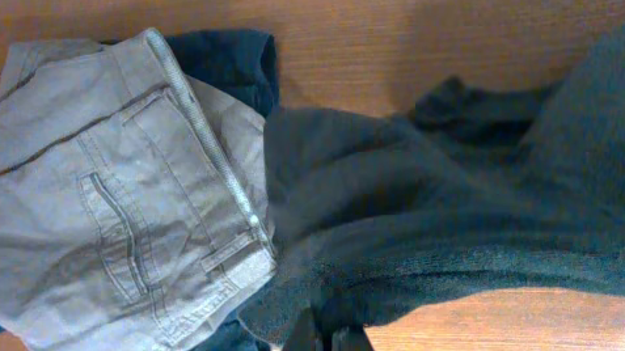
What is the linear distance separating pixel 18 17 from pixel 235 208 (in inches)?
13.80

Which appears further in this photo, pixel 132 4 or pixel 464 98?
pixel 132 4

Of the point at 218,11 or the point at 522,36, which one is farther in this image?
the point at 218,11

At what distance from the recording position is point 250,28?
1.366ft

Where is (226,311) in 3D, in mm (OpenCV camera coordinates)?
(-70, 111, 351)

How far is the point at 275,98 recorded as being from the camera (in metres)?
0.401

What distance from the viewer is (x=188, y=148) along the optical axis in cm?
36.7

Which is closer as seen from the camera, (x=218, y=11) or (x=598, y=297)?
(x=598, y=297)

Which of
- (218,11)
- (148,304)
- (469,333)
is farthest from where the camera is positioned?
(218,11)

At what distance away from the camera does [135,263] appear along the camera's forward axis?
34.7 centimetres

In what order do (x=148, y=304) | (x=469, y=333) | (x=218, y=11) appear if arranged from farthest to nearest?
(x=218, y=11)
(x=469, y=333)
(x=148, y=304)

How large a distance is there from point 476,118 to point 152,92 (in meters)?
0.274

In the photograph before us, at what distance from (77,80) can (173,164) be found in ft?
0.353

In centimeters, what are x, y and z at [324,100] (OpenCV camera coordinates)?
(1.1, -7.0, 39.7)

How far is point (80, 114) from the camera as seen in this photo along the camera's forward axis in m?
0.370

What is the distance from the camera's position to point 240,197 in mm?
369

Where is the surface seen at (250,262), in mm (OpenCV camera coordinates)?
(-48, 68, 335)

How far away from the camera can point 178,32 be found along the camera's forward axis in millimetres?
434

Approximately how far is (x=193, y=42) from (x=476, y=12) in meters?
0.266

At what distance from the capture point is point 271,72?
40.3 cm

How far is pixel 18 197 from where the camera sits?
369 millimetres

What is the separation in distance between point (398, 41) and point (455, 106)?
0.082m

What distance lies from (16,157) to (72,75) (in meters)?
0.086
